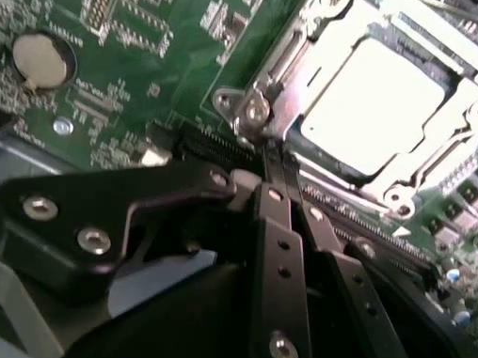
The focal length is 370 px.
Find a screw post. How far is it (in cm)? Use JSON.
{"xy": [253, 109], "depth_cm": 14.2}
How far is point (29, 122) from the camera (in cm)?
15.7
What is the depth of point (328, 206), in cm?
16.9
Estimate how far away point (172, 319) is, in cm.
7.0
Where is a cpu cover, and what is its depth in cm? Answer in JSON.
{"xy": [472, 126], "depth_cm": 14.1}
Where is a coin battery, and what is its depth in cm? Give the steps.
Position in the image: (42, 60)
Edge pixels: (17, 72), (68, 46)
Apparent size = √((68 − 17)² + (72 − 46)²) = 57 px
Real size ≈ 2.2 cm
Distance = focal length × real size / apparent size = 370 × 2.2 / 57 = 14.3 cm
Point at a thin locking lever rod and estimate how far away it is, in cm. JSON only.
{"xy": [286, 51], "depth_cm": 13.0}
